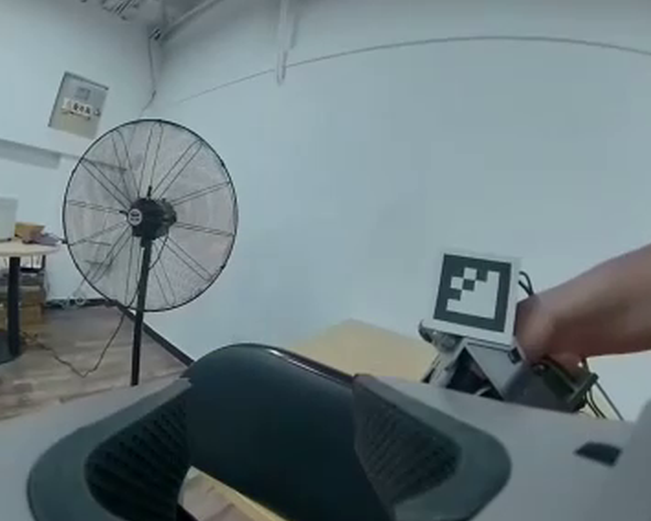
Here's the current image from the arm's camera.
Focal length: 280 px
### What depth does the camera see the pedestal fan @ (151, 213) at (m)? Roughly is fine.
1.0 m

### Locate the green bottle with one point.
Can't see any green bottle

